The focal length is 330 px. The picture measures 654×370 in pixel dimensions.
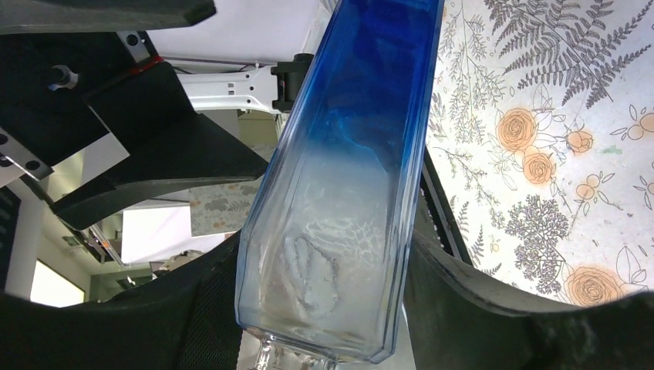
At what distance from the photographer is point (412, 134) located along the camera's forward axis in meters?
0.14

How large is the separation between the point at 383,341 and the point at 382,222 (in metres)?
0.04

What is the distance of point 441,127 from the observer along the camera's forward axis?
1.299 feet

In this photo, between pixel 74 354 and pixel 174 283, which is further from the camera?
pixel 174 283

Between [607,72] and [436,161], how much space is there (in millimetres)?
191

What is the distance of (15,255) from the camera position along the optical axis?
332.7 cm

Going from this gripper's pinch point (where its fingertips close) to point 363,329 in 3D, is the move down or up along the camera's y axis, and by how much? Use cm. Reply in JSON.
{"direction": "down", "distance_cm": 2.7}

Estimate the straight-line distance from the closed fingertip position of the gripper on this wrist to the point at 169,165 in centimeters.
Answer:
10.8

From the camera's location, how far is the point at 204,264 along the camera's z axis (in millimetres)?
96

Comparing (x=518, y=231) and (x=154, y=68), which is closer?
(x=154, y=68)

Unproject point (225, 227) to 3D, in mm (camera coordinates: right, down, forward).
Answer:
(-681, 253, 2169)

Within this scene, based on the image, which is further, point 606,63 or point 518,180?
point 518,180

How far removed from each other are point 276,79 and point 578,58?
0.35 meters

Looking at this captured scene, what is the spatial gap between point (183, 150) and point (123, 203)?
0.154ft

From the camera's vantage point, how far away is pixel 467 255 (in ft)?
1.21

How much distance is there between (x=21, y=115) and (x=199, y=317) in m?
0.16

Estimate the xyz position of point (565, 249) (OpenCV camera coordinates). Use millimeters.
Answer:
(193, 49, 270)

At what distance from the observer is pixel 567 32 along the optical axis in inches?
10.19

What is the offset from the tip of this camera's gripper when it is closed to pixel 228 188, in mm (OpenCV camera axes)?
(-699, -21, 2151)

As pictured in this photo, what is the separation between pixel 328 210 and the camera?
4.81 inches

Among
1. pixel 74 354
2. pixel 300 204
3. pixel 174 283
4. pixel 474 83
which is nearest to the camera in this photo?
pixel 74 354

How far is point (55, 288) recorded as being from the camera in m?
4.11

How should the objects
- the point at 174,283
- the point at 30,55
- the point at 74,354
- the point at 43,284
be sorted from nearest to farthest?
the point at 74,354 < the point at 174,283 < the point at 30,55 < the point at 43,284

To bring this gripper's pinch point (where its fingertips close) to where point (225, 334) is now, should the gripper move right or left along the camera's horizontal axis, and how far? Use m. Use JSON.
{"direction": "left", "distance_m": 0.030}

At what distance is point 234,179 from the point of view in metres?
0.18

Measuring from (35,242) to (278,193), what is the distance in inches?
182.36

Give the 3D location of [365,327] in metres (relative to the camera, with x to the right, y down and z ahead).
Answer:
(0.011, 0.044, 0.106)
